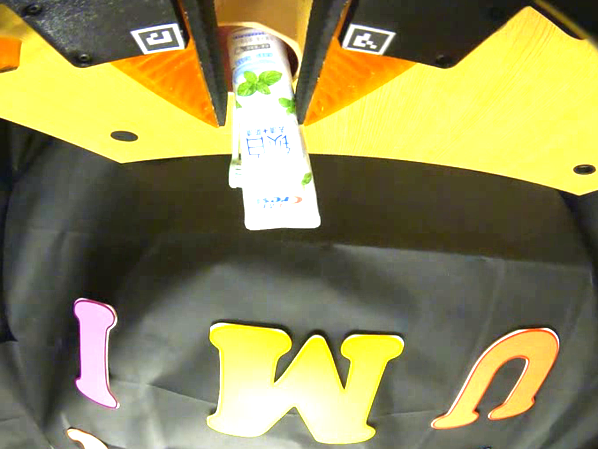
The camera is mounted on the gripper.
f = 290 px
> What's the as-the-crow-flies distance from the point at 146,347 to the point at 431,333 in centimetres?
53.3
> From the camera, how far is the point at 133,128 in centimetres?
35.7
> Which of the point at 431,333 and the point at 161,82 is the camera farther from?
point at 431,333
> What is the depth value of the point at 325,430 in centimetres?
39.7
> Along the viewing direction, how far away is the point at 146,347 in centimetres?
45.2
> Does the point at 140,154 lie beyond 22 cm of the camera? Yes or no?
Yes
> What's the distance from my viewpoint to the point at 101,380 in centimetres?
43.7
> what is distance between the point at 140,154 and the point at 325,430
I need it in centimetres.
71.0
